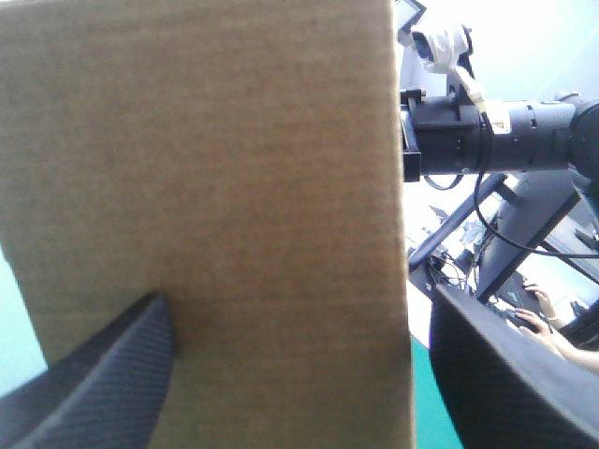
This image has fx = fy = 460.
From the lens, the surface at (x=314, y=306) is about 0.114 m away.
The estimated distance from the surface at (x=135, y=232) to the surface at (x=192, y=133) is 0.029 m.
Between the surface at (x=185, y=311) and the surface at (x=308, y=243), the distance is 0.036 m.
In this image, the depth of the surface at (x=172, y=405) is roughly 0.126 m.
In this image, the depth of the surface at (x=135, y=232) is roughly 0.111 m.
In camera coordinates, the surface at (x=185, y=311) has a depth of 0.117 m.
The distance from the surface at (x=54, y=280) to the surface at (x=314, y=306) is 0.065 m.
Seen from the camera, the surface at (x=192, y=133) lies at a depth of 0.103 m.
